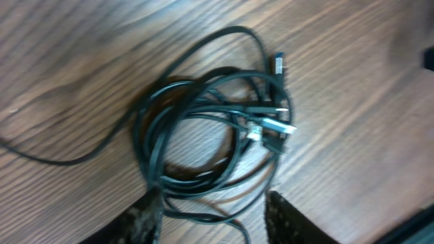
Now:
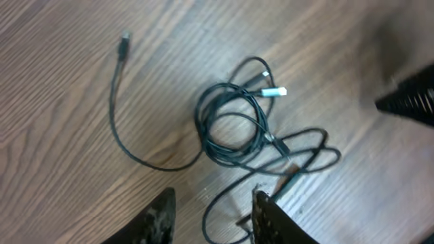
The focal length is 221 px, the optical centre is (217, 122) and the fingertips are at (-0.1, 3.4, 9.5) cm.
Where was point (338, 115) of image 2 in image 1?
[353, 68]
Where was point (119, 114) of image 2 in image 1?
out of view
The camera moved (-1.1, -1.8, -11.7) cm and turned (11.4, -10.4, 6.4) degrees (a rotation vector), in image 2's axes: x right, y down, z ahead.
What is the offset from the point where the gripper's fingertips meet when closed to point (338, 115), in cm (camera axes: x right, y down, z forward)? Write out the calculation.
Same point in image 1: (353, 68)
Lens distortion: small
With the camera's turn undone = (353, 68) rotated by (-11.4, 10.4, -6.4) degrees = (404, 90)
Disparity in x = 404 − 338 = 66 px
Pixels from centre = 404 − 217 = 187 px
Depth = (focal length × move right − pixels from centre × move ahead) ÷ disparity = (221 × (-1.1) − 187 × (-11.7)) ÷ 66 = (-243.1 − (-2187.9)) ÷ 66 = 1944.8 ÷ 66 = 29.5 cm
Right of the camera = (x − centre x) × depth ÷ focal length = (338 − 217) × 29.5 ÷ 221 = 16.2 cm
Down from the camera = (y − centre y) × depth ÷ focal length = (115 − 122) × 29.5 ÷ 221 = -0.9 cm
From the fingertips = (right, down, depth) − fingertips = (16.2, -0.9, 29.5) − (-0.1, 3.4, 9.5) = (16.3, -4.3, 20.0) cm
Would the fingertips close on that exact spot? no
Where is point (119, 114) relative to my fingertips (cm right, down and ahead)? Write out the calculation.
Same point in image 1: out of view, so can't triangulate
Estimated depth ≈ 26.9 cm
Right of the camera ≈ -12.1 cm
Down from the camera ≈ -0.9 cm
From the fingertips = (right, down, depth) − fingertips = (-12.1, -0.9, 26.9) − (-0.1, 3.4, 9.5) = (-12.0, -4.3, 17.4) cm
Would the fingertips close on that exact spot? no
